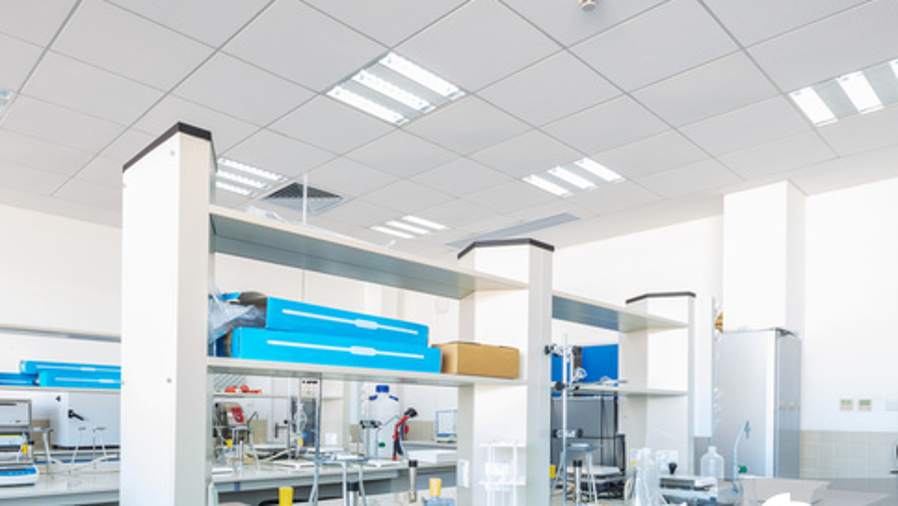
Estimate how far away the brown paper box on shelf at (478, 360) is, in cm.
227.3
